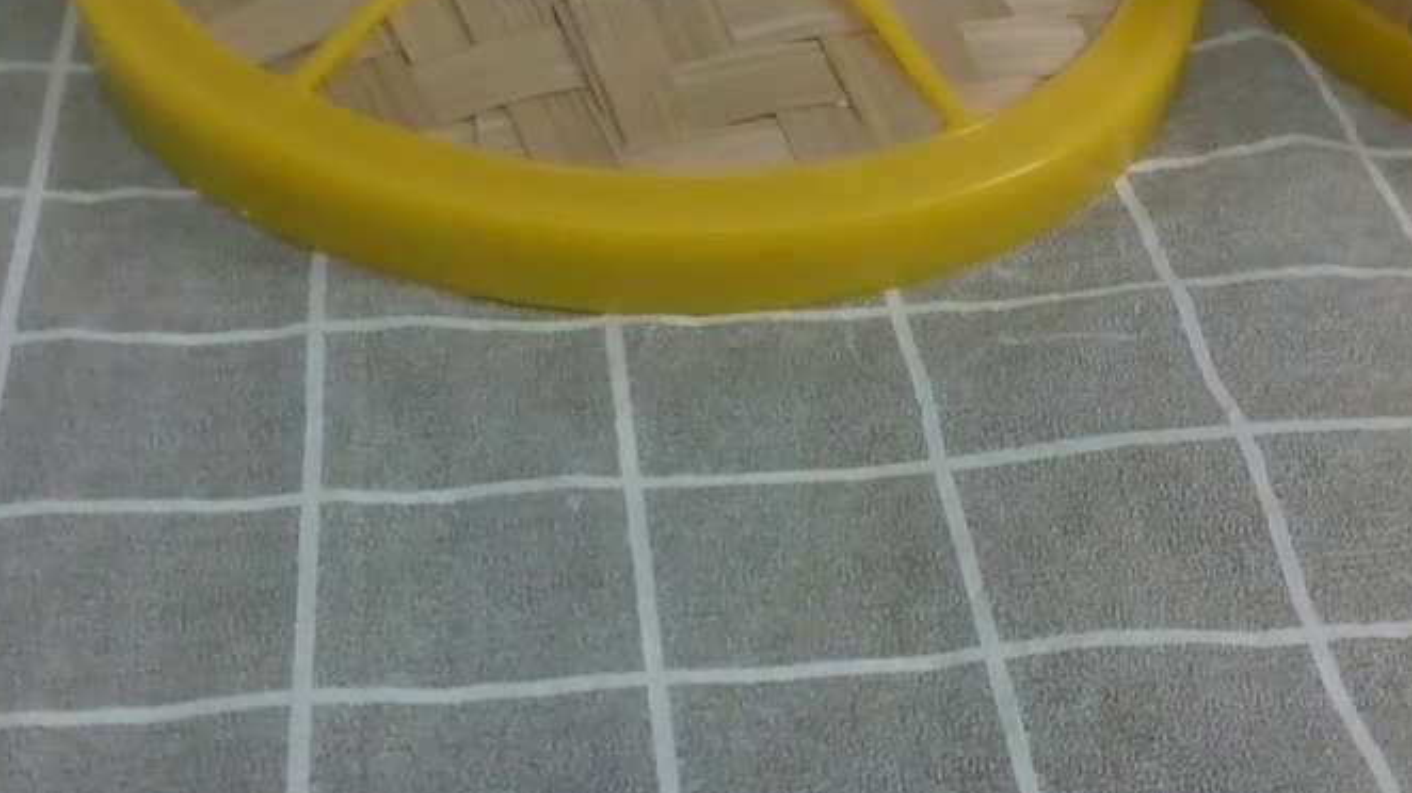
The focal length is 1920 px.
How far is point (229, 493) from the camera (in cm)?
26.5
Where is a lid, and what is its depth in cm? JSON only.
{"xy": [640, 1], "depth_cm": 32.2}
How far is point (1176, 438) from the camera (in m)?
0.288
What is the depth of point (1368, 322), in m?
0.312
